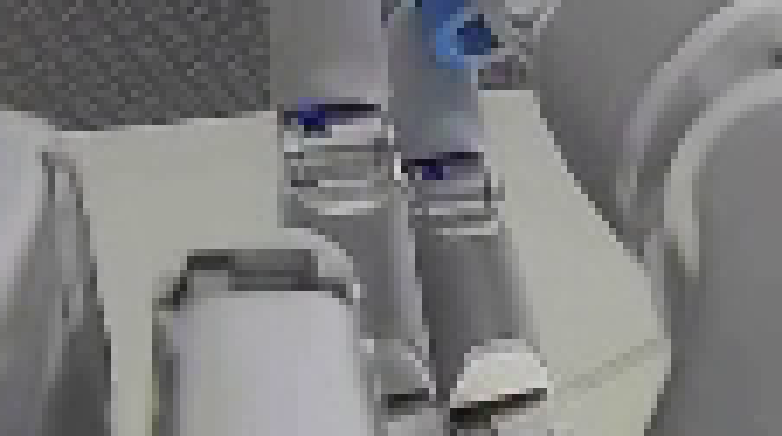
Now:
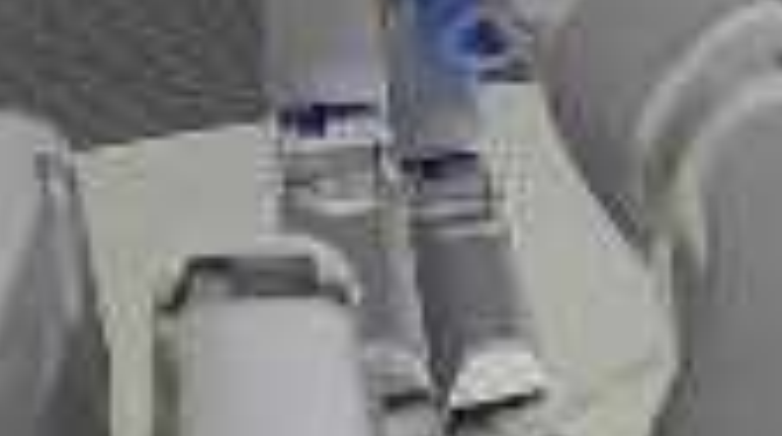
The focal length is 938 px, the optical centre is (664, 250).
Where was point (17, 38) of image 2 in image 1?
[102, 26]
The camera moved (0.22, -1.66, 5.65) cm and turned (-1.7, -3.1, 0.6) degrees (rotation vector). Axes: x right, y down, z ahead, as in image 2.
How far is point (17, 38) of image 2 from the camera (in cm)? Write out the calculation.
In image 1: (102, 26)
Lens distortion: too large to triangulate
Depth by eye ~ 17.9 cm
